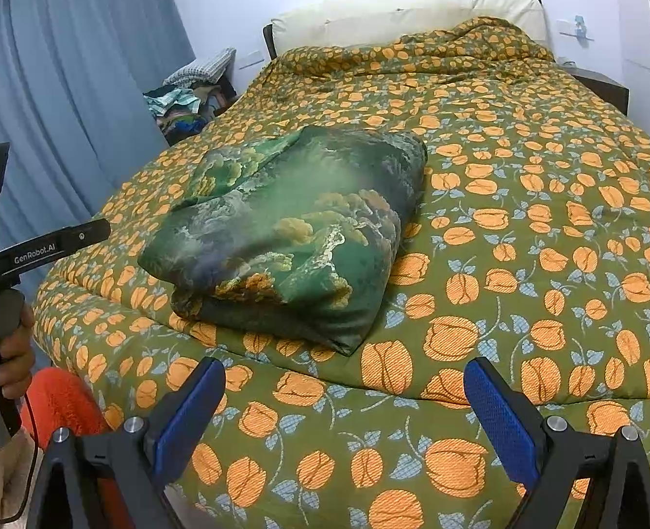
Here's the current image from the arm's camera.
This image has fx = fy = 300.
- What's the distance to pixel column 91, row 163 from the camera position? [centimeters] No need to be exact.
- Estimated at 146 cm.
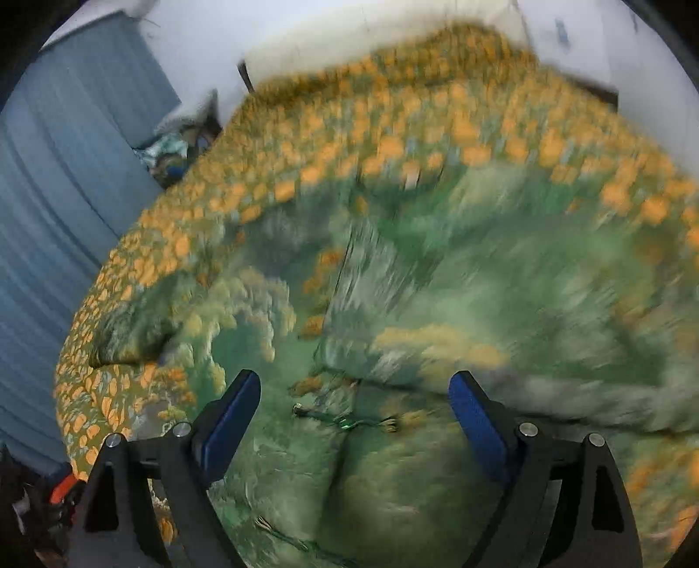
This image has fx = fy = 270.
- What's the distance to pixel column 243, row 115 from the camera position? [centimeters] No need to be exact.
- Estimated at 129 cm.
